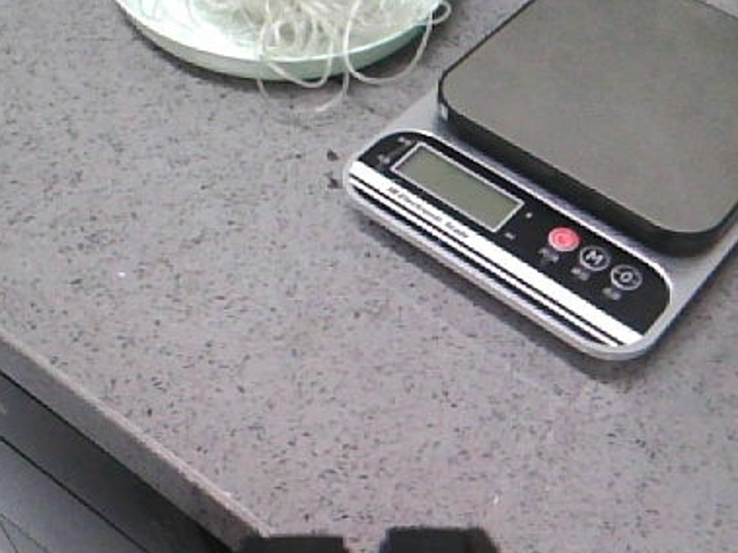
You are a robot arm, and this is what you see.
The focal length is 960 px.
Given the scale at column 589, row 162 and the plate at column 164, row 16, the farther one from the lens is the plate.
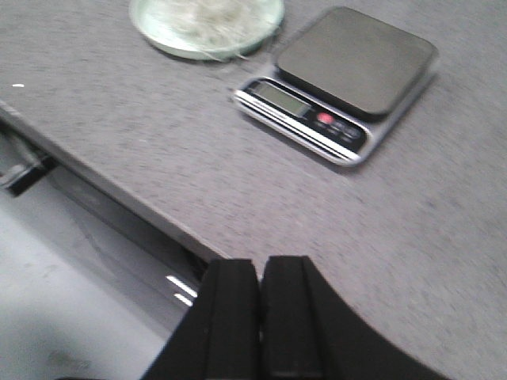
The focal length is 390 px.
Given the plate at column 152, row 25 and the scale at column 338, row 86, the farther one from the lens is the plate.
